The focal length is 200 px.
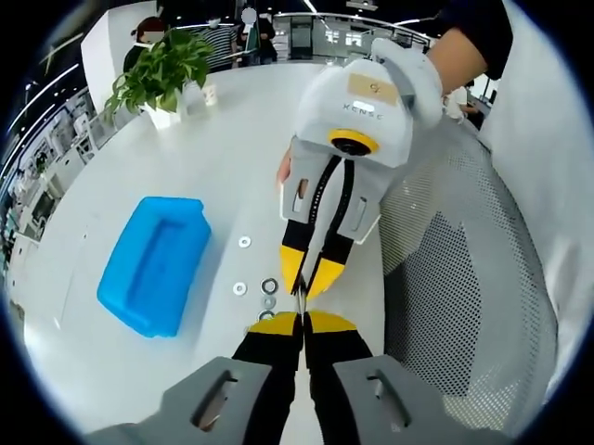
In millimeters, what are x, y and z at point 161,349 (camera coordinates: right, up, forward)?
(-164, -148, 149)

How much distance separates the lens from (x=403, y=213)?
249 mm

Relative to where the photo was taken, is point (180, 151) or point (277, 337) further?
point (180, 151)

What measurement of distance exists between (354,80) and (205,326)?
24.7cm

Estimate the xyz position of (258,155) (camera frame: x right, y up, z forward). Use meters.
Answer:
(-0.081, 0.130, 0.351)

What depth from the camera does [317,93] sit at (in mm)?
80

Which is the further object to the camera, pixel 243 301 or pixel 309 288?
pixel 243 301

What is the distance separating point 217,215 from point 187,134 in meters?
0.345

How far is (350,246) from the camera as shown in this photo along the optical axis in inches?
5.94

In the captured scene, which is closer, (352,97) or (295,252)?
(352,97)

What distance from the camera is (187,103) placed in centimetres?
65.2

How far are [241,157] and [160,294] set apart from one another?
285 mm

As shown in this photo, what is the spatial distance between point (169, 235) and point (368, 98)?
0.958 ft

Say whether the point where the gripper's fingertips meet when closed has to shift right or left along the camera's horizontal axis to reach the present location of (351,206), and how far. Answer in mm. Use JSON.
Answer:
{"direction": "right", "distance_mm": 35}

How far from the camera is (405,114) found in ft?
0.253

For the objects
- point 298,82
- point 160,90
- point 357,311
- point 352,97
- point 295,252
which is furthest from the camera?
point 298,82

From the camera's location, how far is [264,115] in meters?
0.474

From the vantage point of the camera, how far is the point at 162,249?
0.227 meters

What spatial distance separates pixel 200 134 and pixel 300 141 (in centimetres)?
42.2

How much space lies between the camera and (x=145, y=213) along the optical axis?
221 mm

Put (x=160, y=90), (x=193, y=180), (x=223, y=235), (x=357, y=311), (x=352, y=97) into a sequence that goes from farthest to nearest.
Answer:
(x=160, y=90) > (x=193, y=180) > (x=223, y=235) > (x=357, y=311) > (x=352, y=97)

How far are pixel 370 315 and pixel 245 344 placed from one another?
0.159 meters

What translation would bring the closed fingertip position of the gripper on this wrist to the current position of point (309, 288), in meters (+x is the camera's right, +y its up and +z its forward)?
(0.004, 0.002, 0.048)

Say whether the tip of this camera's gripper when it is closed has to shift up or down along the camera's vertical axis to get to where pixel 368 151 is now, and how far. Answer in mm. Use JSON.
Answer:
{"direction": "up", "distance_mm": 97}

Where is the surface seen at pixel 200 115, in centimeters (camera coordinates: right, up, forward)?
(-33.3, 36.0, 51.9)

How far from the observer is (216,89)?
749 mm

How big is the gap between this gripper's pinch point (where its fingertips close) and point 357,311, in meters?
0.099
